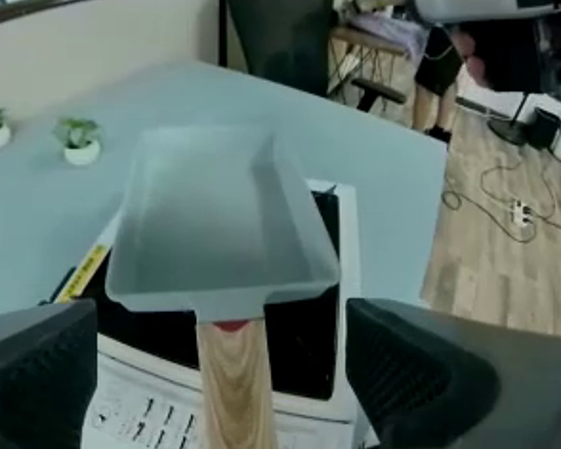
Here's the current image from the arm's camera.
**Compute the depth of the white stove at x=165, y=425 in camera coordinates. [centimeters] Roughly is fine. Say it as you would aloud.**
sixteen centimetres

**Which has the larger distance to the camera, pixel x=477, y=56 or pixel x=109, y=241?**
pixel x=109, y=241

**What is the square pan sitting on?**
The square pan is on a white stove with a black top.

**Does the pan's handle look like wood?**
Yes, the handle has a light wood-grain look.

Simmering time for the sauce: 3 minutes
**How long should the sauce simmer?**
3 minutes

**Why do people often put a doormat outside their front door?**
It lets people wipe dirt off their shoes before they come inside.

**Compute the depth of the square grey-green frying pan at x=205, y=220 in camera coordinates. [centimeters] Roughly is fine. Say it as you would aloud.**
twenty-six centimetres

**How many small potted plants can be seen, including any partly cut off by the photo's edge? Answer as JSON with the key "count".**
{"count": 2}

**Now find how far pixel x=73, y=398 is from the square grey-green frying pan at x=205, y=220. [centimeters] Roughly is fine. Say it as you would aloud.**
twenty centimetres

